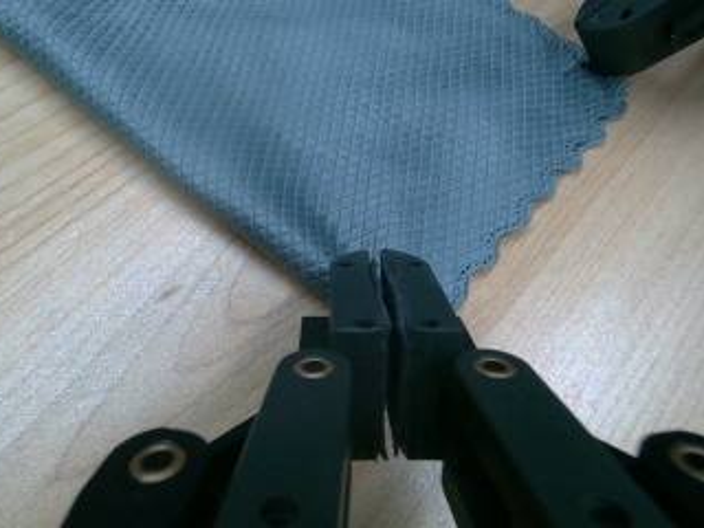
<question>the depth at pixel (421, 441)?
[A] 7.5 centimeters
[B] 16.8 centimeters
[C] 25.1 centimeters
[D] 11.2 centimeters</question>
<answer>[A] 7.5 centimeters</answer>
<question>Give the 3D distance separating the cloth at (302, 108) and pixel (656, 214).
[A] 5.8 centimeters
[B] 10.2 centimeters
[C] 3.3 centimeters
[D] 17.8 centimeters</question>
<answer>[B] 10.2 centimeters</answer>
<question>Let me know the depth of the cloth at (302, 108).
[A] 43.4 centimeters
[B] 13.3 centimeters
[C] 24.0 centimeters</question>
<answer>[B] 13.3 centimeters</answer>
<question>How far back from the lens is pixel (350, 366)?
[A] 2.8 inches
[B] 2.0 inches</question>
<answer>[A] 2.8 inches</answer>
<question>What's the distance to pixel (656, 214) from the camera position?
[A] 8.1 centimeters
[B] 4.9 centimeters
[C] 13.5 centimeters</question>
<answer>[C] 13.5 centimeters</answer>
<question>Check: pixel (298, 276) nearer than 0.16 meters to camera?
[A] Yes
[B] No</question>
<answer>[A] Yes</answer>
